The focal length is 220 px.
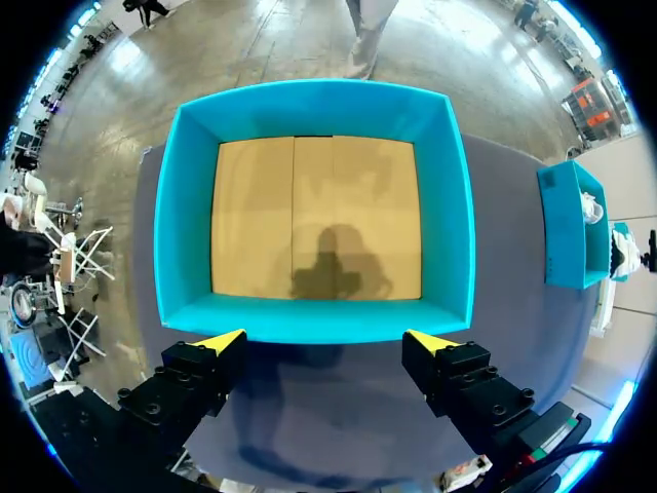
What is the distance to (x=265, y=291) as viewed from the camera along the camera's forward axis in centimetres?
33.7

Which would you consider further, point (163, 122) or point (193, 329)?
point (163, 122)

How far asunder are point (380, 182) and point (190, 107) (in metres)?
0.319

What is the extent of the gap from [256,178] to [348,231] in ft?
0.582

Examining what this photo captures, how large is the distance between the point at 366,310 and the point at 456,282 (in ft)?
0.409

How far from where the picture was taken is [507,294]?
345 millimetres

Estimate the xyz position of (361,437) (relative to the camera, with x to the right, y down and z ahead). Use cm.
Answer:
(7.7, 40.7, 34.3)

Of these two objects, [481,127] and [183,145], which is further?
[481,127]

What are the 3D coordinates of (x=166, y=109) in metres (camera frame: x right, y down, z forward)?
(-1.244, -1.107, 1.062)

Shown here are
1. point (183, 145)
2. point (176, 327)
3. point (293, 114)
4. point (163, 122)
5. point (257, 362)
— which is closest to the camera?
point (176, 327)

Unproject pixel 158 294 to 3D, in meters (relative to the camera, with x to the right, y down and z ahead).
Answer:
(-0.202, 0.051, 0.200)

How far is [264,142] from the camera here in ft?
1.099

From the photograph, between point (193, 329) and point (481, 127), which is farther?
point (481, 127)

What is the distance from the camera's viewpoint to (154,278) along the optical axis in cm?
34.0

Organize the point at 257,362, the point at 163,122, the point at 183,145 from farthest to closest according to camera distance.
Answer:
the point at 163,122 > the point at 257,362 > the point at 183,145

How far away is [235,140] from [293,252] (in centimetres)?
23.1

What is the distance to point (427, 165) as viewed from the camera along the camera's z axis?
0.295 m

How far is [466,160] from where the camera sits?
34.4 cm

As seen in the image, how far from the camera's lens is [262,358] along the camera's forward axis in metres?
0.342

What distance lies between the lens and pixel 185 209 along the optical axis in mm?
257

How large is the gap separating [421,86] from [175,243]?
1.687m

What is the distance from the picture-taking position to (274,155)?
0.336 metres

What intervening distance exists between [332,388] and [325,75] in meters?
1.590
